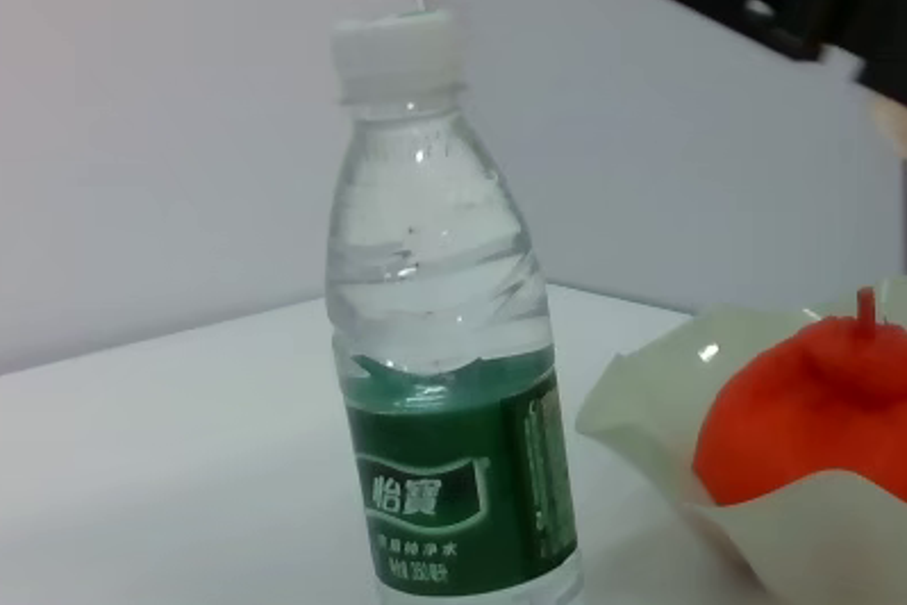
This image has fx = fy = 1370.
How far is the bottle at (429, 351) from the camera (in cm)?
37.3
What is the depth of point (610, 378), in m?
0.46
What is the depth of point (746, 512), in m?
0.36
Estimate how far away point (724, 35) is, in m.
0.66
